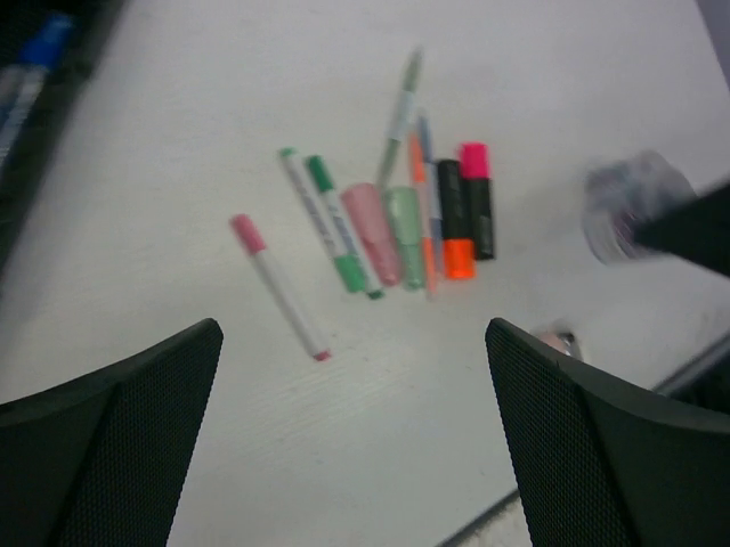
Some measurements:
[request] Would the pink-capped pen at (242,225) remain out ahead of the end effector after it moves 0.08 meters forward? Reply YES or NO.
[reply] YES
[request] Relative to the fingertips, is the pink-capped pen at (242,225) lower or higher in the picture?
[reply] higher
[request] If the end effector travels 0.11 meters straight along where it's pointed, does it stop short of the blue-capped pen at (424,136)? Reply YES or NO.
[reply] YES
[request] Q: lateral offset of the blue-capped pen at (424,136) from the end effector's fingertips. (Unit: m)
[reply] 0.056 meters right
